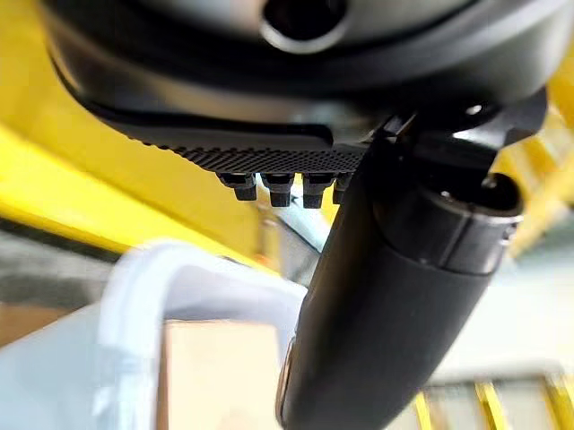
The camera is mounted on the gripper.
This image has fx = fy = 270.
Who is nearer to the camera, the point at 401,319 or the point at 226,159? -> The point at 401,319
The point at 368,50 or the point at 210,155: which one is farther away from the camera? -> The point at 210,155
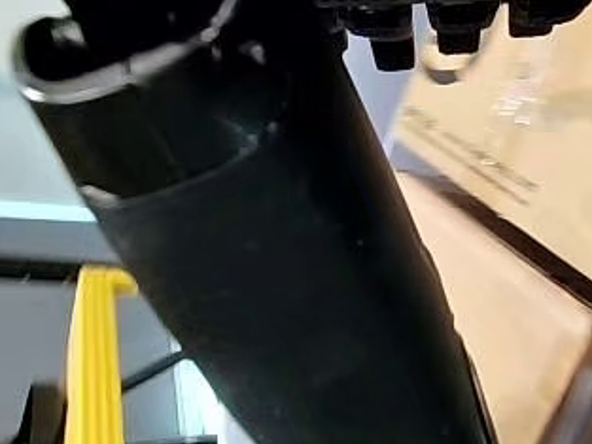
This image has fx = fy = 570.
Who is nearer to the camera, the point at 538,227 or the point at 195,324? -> The point at 195,324
